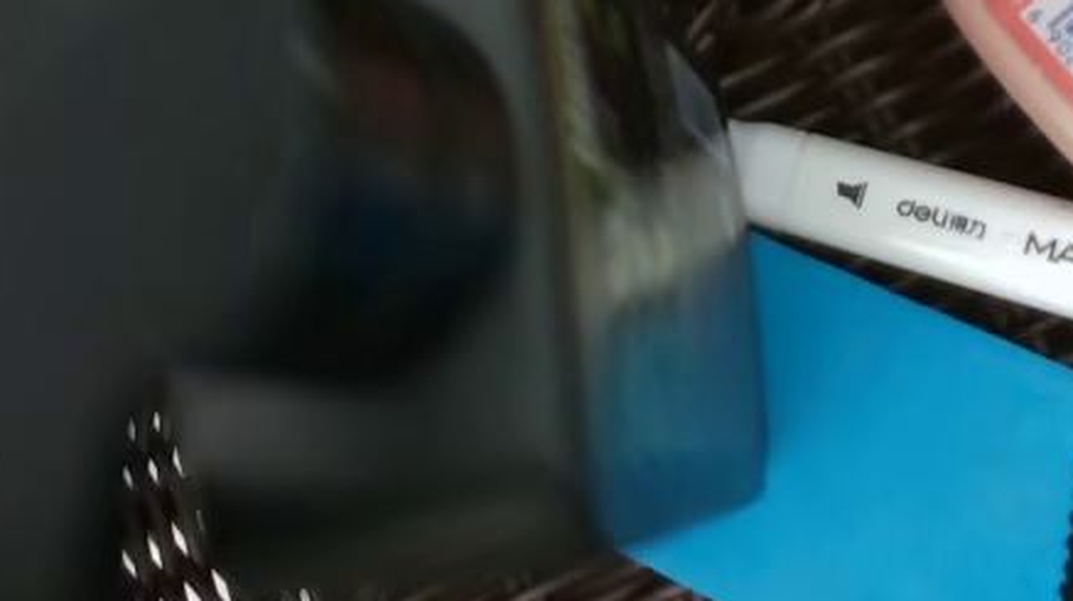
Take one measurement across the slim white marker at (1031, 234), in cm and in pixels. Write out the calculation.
Actual size: about 1.5 cm
Edges: (1013, 301), (1043, 195)
Apparent size = sqrt((1043 - 1013)^2 + (301 - 195)^2) = 110 px
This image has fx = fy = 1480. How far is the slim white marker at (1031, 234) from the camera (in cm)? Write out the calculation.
Distance from the camera = focal length * actual size / apparent size = 1480 * 1.5 / 110 = 20.2 cm
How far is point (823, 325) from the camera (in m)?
0.211
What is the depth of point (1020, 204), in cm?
20.8
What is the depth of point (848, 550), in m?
0.208
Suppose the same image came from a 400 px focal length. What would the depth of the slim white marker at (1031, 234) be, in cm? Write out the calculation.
Distance from the camera = focal length * actual size / apparent size = 400 * 1.5 / 110 = 5.5 cm
